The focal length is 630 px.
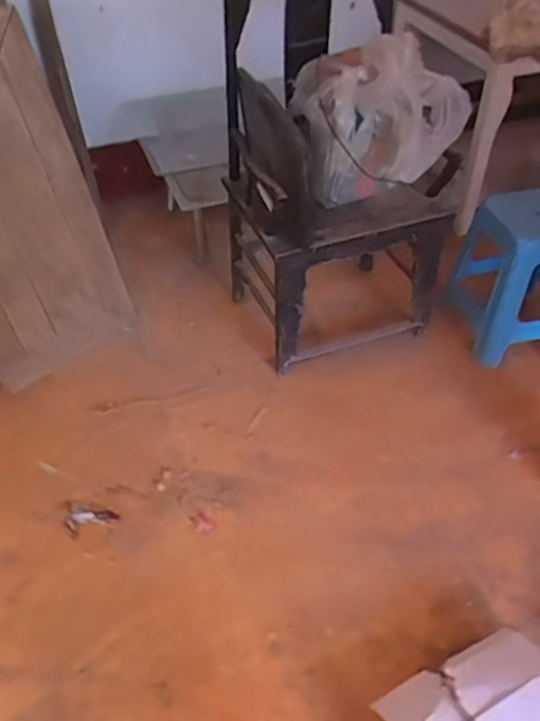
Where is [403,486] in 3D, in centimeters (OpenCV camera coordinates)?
(36.9, 34.8, 174.1)

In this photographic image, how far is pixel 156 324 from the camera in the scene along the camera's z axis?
2118mm

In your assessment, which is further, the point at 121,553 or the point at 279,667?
the point at 121,553

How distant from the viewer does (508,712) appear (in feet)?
3.992

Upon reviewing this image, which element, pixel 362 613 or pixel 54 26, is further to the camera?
pixel 54 26

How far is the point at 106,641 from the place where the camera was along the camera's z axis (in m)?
1.434

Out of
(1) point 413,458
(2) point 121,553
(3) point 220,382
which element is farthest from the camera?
(3) point 220,382

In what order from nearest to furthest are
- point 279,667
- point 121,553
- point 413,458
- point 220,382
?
point 279,667
point 121,553
point 413,458
point 220,382

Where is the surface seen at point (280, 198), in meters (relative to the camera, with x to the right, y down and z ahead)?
(0.026, -0.399, 1.538)

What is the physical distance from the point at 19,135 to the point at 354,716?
166.1cm

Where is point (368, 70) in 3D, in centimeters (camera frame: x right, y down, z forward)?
(24.1, -71.0, 152.8)

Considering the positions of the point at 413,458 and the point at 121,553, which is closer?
the point at 121,553

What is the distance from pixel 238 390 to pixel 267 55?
94.9cm

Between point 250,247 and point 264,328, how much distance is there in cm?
34.0

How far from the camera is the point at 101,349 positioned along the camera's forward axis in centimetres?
202.1

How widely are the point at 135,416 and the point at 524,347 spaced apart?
49.41 inches

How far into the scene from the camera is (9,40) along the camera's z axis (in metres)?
1.636

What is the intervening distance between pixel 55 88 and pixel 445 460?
1833 mm

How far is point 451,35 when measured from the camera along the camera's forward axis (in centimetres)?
218.3

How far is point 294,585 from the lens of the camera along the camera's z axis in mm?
1503

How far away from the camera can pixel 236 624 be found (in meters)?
1.458

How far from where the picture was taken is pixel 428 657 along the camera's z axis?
142.6cm

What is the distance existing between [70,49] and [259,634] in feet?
6.717
